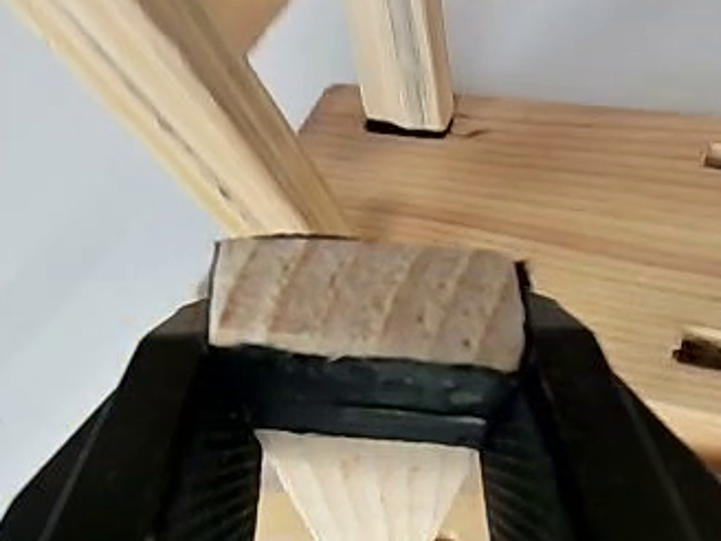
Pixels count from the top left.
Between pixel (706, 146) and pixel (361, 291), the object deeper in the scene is pixel (706, 146).
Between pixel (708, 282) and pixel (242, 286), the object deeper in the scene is pixel (708, 282).
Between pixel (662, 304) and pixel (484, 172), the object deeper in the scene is pixel (484, 172).
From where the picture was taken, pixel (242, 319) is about seven centimetres away.
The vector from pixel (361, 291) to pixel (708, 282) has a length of eighteen centimetres.
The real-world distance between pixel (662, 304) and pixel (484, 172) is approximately eight centimetres.
